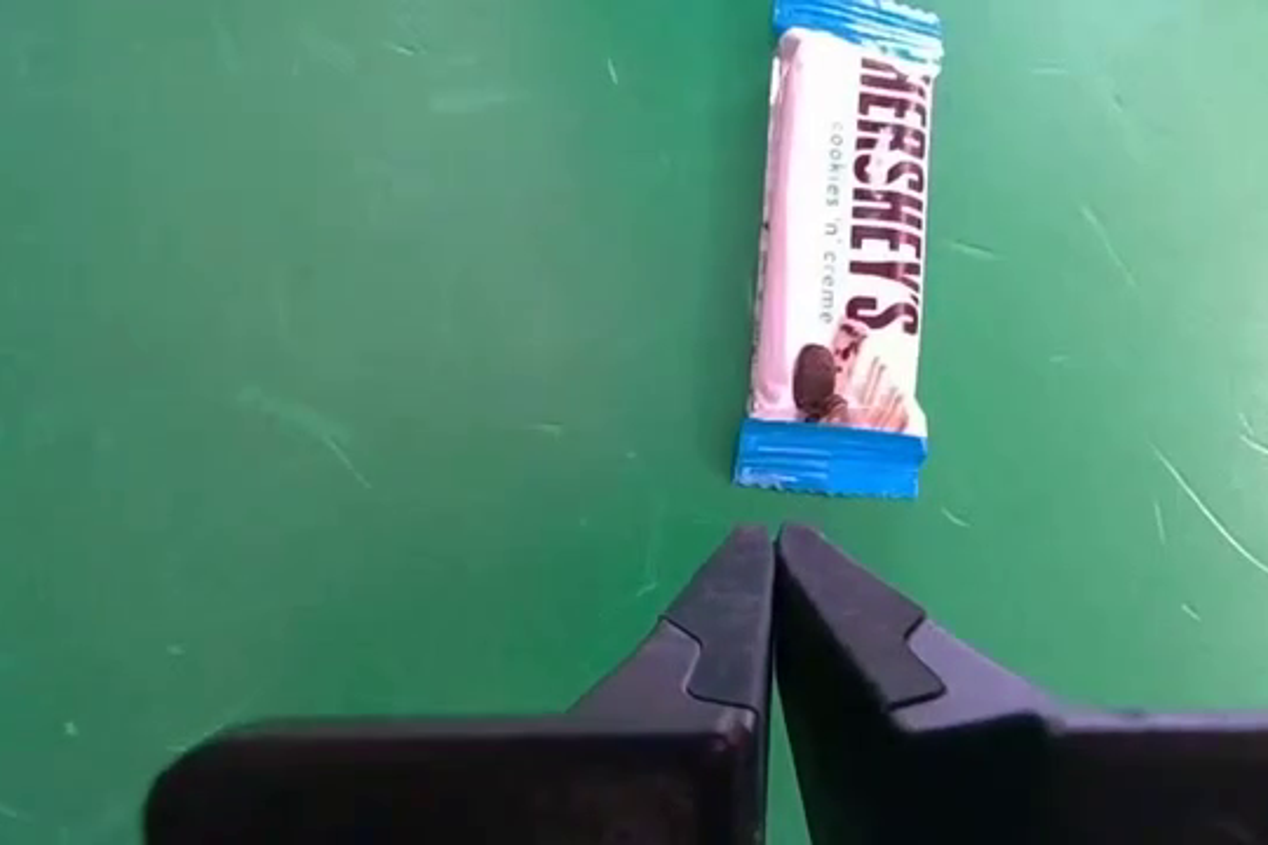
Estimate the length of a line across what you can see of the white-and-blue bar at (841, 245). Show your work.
True size ≈ 2.9 cm
Endpoints: (760, 239), (924, 253)
Size in the image = √((924 - 760)² + (253 - 239)²) = 165 px
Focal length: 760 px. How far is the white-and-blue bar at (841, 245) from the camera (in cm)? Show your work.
Distance = focal length × true size / size in the image = 760 × 2.9 / 165 = 13.4 cm
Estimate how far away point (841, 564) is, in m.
0.09
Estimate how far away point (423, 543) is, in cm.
12.6
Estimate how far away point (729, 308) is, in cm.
13.9
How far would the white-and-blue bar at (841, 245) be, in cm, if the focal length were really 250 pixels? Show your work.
Distance = focal length × true size / size in the image = 250 × 2.9 / 165 = 4.4 cm
